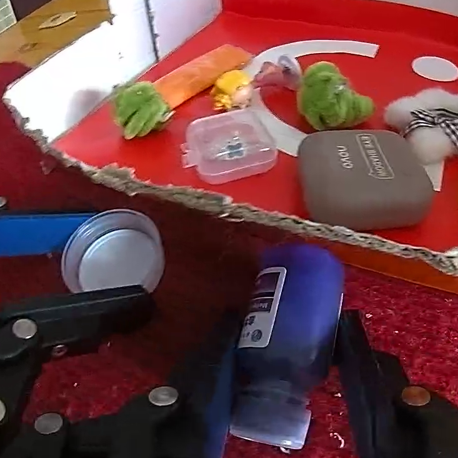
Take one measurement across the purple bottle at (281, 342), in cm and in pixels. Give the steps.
True size ≈ 2.5 cm
Edge pixels: (240, 332), (332, 356)
Size in pixels = √((332 − 240)² + (356 − 332)²) = 95 px
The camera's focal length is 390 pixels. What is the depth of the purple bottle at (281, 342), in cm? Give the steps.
Depth = focal length × true size / size in pixels = 390 × 2.5 / 95 = 10.3 cm
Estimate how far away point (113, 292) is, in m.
0.111
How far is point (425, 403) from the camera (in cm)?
7.2
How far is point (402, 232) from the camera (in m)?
0.136
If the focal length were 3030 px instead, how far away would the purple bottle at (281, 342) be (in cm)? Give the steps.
Depth = focal length × true size / size in pixels = 3030 × 2.5 / 95 = 79.7 cm
